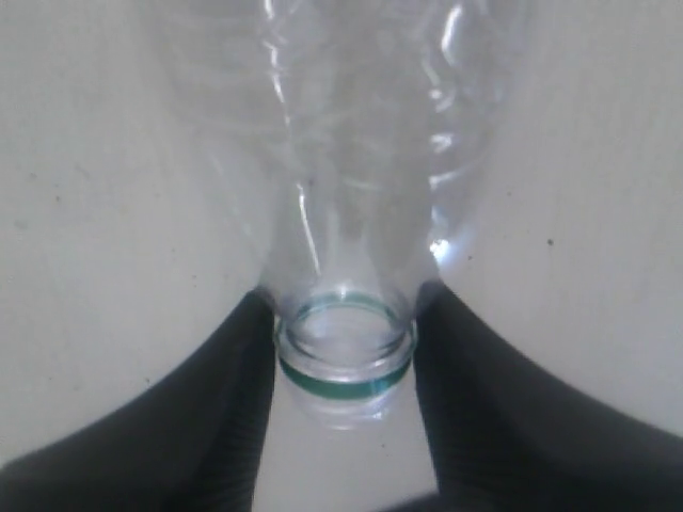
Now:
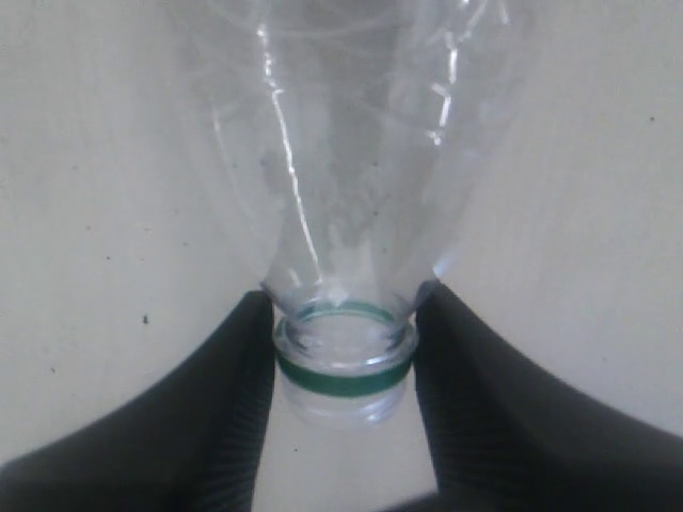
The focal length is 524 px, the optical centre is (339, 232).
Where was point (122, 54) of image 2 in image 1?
[193, 81]
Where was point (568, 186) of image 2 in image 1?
[676, 177]
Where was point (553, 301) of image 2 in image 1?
[658, 297]
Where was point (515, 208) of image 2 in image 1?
[616, 204]
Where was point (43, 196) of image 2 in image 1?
[128, 224]
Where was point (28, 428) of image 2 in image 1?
hidden
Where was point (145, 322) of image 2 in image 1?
hidden
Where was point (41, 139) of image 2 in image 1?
[121, 170]
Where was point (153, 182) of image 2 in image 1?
[232, 204]
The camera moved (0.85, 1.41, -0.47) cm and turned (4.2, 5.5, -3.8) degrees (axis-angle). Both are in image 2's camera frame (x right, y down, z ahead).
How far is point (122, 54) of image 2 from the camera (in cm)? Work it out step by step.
Same point in image 1: (193, 81)
Lens distortion: small
Without the rotation = (193, 81) rotated by (-4.2, -5.5, 3.8) degrees = (150, 107)
Disparity in y = 107 - 54 = 53 px
Pixels from centre = 107 - 232 = -125 px
Depth = (focal length * move down - pixels from centre * move ahead) / disparity = (524 * 1.41 - (-125) * (-0.47)) / 53 = (738.84 - 58.75) / 53 = 680.09 / 53 = 12.8 cm
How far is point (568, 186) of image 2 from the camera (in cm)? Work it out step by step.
Same point in image 1: (676, 177)
Lens distortion: small
Without the rotation = (676, 177) rotated by (-4.2, -5.5, 3.8) degrees = (609, 237)
Disparity in y = 237 - 186 = 51 px
Pixels from centre = 237 - 232 = 5 px
Depth = (focal length * move down - pixels from centre * move ahead) / disparity = (524 * 1.41 - 5 * (-0.47)) / 51 = (738.84 - (-2.35)) / 51 = 741.19 / 51 = 14.5 cm
